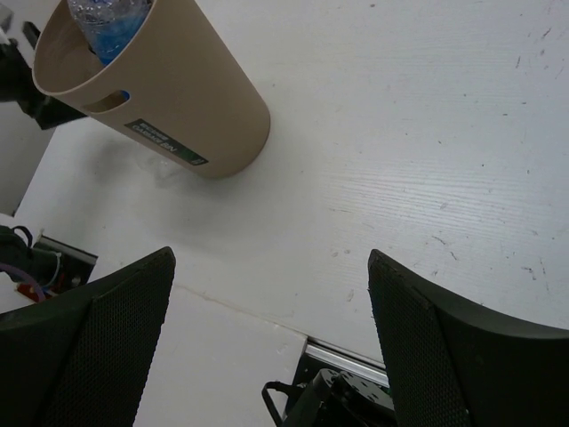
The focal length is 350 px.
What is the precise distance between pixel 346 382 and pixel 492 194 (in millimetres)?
253

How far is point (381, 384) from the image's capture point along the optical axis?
1.039 ft

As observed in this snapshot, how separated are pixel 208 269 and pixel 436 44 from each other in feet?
1.420

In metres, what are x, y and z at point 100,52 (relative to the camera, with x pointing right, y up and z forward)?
(-0.171, 0.154, 0.321)

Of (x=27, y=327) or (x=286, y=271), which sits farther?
(x=286, y=271)

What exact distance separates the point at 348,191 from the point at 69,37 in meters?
0.389

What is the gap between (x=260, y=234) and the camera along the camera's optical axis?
0.477 meters

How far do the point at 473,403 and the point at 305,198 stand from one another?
0.402 meters

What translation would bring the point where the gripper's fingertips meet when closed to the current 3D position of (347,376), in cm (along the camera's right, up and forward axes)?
(5.5, -10.6, 12.0)

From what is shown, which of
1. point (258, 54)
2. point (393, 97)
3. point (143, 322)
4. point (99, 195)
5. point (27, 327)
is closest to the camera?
point (27, 327)

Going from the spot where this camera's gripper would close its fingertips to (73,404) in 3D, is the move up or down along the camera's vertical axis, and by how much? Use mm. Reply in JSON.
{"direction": "down", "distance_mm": 27}

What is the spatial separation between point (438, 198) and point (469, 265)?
8.0cm

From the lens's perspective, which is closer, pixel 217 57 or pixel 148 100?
pixel 148 100

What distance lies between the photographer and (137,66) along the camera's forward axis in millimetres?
321

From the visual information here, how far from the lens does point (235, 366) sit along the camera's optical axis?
0.430 metres

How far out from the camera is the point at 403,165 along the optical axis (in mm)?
420

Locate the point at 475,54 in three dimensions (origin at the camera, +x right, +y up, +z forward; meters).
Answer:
(0.234, 0.202, 0.424)

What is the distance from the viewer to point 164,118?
38.4 centimetres

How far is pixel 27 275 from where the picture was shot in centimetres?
56.6

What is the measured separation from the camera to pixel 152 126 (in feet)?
1.281

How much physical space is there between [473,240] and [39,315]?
0.379 meters

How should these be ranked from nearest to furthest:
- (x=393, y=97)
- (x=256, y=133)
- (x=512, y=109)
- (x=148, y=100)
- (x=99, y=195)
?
1. (x=148, y=100)
2. (x=512, y=109)
3. (x=393, y=97)
4. (x=256, y=133)
5. (x=99, y=195)

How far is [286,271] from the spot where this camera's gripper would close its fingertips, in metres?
0.298

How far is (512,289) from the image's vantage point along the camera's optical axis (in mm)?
333

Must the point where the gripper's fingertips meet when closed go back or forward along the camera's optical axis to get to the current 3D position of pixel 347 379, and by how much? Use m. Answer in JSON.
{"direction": "forward", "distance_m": 0.114}

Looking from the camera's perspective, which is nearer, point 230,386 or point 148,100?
point 148,100

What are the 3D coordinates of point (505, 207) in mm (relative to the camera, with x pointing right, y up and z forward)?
(229, 12, 357)
